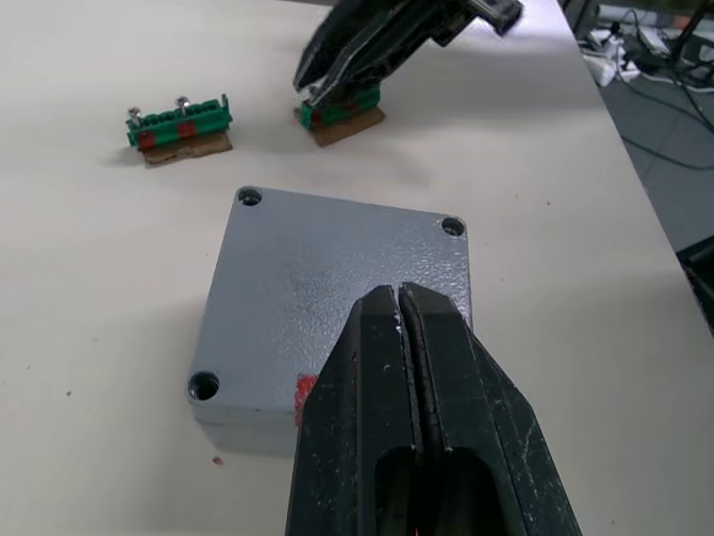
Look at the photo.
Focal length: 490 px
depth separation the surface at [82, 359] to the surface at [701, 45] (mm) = 1300
